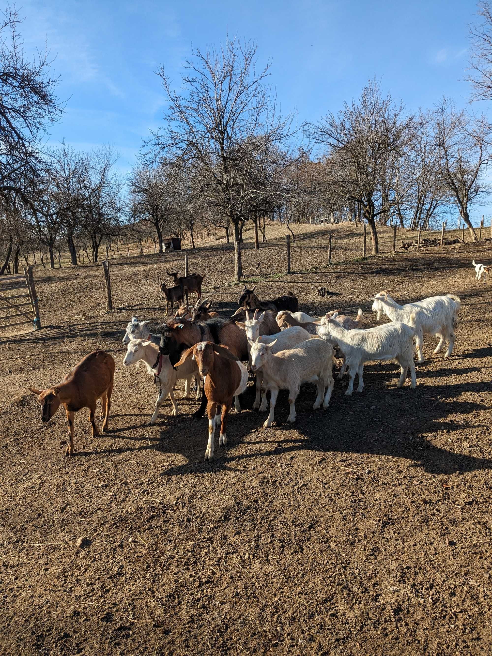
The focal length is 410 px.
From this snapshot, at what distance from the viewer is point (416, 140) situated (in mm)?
27578

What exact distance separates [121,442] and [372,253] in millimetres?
21138

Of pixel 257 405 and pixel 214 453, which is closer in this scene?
pixel 214 453

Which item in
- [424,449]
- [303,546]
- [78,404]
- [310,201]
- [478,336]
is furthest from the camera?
[310,201]

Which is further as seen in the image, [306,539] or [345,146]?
[345,146]

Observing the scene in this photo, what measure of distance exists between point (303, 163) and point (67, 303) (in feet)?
44.2

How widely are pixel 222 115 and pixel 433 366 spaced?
1478 centimetres

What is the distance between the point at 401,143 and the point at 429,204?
15925 millimetres

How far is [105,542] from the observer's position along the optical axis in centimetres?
433

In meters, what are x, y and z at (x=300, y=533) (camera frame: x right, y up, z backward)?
(0.55, -2.07, -4.18)

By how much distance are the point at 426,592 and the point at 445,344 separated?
6516 millimetres

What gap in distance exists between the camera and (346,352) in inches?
292

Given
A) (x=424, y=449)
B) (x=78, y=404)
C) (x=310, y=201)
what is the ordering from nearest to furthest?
(x=424, y=449)
(x=78, y=404)
(x=310, y=201)

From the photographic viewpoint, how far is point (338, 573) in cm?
365

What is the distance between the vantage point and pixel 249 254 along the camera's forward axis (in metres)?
25.9

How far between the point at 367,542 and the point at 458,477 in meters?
1.51

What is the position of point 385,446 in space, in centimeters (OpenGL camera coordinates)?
(186, -158, -554)

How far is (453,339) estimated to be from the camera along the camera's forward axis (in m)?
8.53

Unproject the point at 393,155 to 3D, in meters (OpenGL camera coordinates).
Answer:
(7.78, 9.12, -21.92)

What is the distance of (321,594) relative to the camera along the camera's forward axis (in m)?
3.46

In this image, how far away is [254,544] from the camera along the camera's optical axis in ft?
13.5

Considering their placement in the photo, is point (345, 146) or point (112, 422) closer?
point (112, 422)

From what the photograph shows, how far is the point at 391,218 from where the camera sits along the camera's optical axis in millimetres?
30766
